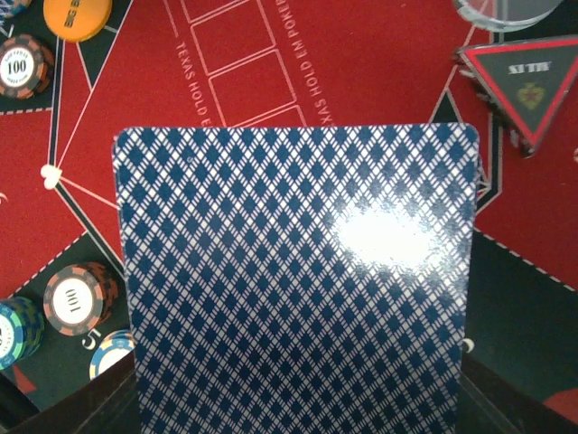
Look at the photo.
Given the point at <482, 171> and the point at <205, 353>, the farther one from the lens is the point at <482, 171>.
How much farther the point at <239, 44> is than the point at <157, 260> from the camera: 6.0 inches.
Looking through the camera, the blue-backed card @ <298, 271> is about 2.4 inches away.
The point at <526, 300> has a depth from the camera of 7.1 inches.
Relative to the camera, the point at <345, 416> sits at a depth of 2.7 inches.
